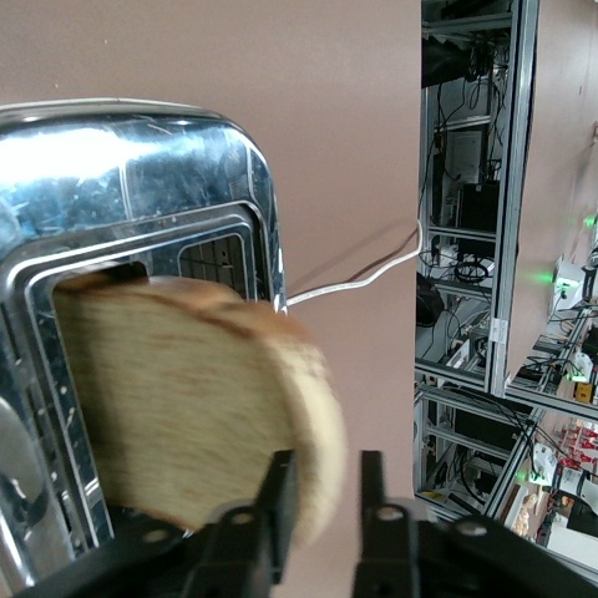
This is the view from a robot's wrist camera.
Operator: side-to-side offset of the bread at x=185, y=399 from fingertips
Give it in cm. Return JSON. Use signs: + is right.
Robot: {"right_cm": -5.3}
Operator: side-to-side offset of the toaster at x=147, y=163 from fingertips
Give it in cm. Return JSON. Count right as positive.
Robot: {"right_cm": -6.9}
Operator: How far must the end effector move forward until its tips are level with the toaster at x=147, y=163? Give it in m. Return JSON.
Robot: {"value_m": 0.031}
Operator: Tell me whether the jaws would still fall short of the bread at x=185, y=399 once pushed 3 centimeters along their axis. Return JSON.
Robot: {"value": false}
